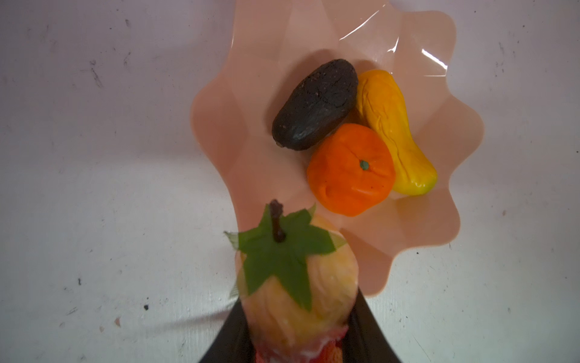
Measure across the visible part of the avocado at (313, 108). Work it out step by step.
Actual size ≈ 9.2 cm
Edges: (281, 145), (352, 66)
Size in the image = √((352 − 281)² + (145 − 66)²) = 106 px
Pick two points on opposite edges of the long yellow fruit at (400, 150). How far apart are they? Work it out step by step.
Actual size ≈ 11.9 cm
Edges: (366, 71), (420, 194)
Size in the image = √((420 − 366)² + (194 − 71)²) = 134 px
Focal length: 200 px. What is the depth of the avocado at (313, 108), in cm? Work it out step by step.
Depth = focal length × actual size / size in the image = 200 × 9.2 / 106 = 17.4 cm
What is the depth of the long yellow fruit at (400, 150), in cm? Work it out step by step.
Depth = focal length × actual size / size in the image = 200 × 11.9 / 134 = 17.8 cm
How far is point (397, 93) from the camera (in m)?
0.188
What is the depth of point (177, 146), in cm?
19.0
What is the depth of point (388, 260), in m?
0.185
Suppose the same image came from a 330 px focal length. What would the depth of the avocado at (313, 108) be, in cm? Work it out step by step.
Depth = focal length × actual size / size in the image = 330 × 9.2 / 106 = 28.6 cm
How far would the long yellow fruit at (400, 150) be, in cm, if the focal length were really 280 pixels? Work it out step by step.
Depth = focal length × actual size / size in the image = 280 × 11.9 / 134 = 24.9 cm
